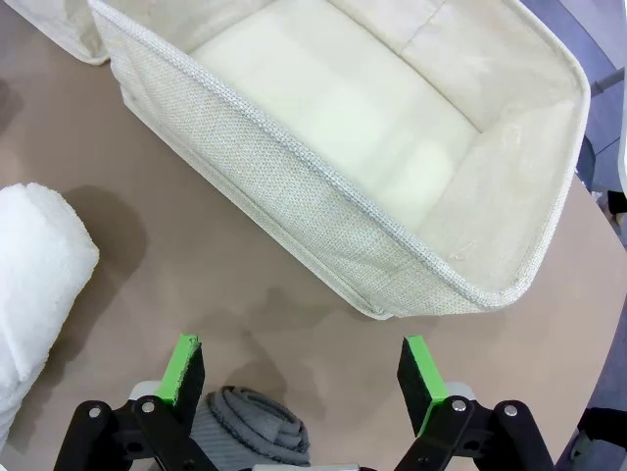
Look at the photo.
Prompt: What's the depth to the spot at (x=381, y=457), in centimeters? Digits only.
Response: 24.0

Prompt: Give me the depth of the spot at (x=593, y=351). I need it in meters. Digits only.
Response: 0.297

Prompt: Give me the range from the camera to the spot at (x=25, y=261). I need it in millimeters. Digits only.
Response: 146

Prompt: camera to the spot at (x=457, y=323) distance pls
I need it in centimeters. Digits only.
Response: 26.4

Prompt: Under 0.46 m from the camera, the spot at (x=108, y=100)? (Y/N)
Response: Y

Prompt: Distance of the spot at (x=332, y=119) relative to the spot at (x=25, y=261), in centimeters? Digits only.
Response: 22.8

